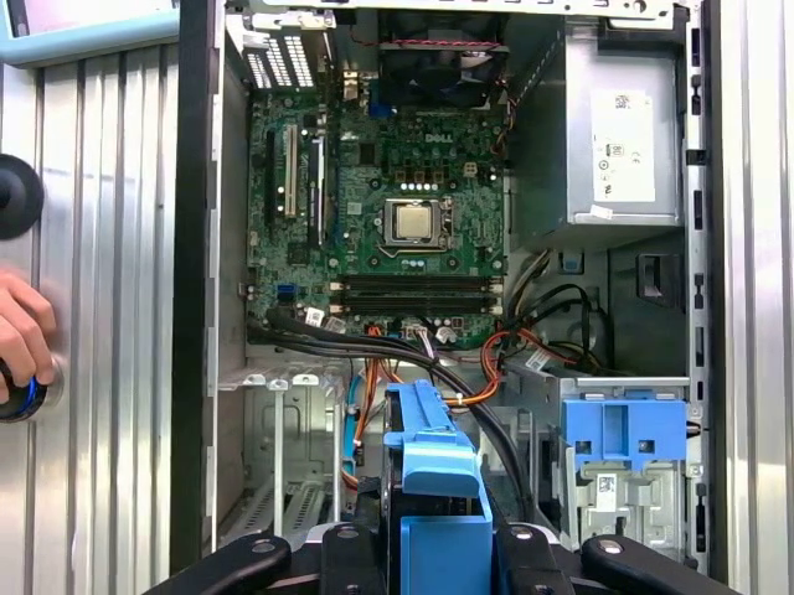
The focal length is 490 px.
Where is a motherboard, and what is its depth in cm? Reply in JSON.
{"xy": [376, 201], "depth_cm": 47.1}
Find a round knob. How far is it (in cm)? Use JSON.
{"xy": [20, 182], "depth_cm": 46.8}
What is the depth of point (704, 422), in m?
0.323
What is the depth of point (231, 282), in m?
0.420
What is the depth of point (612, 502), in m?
0.324
